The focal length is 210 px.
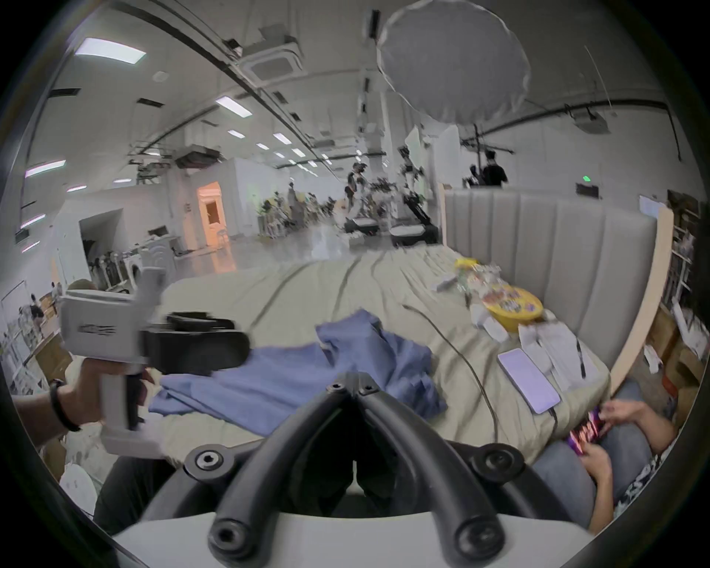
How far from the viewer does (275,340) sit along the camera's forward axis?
1.733 ft

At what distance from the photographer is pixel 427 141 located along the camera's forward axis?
11.526ft

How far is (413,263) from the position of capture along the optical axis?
98.3 centimetres

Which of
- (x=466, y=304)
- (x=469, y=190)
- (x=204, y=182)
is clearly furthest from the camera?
(x=204, y=182)

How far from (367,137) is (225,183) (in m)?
5.209

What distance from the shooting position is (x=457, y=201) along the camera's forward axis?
94.5cm

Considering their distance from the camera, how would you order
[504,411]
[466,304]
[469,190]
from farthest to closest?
[469,190] > [466,304] > [504,411]

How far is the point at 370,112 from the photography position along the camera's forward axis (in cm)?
565.8

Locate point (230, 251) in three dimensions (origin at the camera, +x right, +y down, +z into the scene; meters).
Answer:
(-3.383, -0.884, 4.998)

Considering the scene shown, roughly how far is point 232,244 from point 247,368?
6.657 meters

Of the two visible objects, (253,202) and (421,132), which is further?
(253,202)

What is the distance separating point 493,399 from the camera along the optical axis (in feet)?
0.946

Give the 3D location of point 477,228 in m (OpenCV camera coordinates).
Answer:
(0.547, -0.249, 0.820)

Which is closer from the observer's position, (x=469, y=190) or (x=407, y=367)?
(x=407, y=367)

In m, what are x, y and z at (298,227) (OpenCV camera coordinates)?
(-1.821, -1.811, 6.395)

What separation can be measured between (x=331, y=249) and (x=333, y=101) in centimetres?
612.0

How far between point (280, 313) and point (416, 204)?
8.929ft

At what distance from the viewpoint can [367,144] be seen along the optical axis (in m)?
6.397

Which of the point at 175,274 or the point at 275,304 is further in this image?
the point at 175,274

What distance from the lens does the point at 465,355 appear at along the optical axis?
404 millimetres

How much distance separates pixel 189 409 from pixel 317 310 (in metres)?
0.463

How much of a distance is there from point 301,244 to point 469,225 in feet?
13.062

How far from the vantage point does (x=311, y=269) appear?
1044mm
